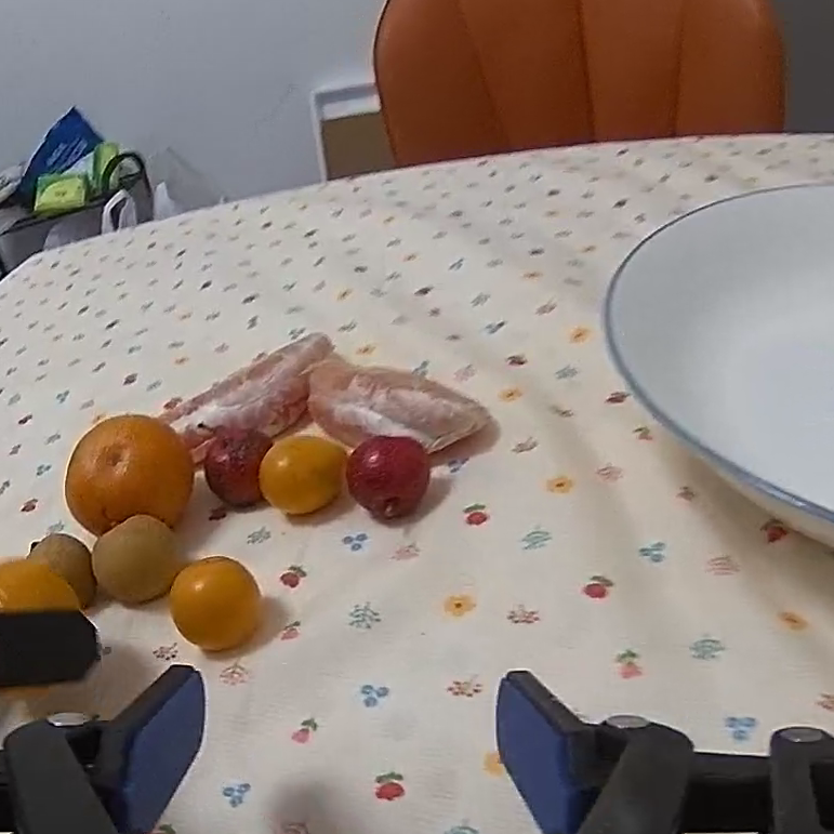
Which side edge, left or right, would the smaller orange at [214, 595] leave the frame through if it took the shortest horizontal path out?
Answer:
left
Was the camera aimed too far left to have the smaller orange at [214, 595] centred?
Answer:
no
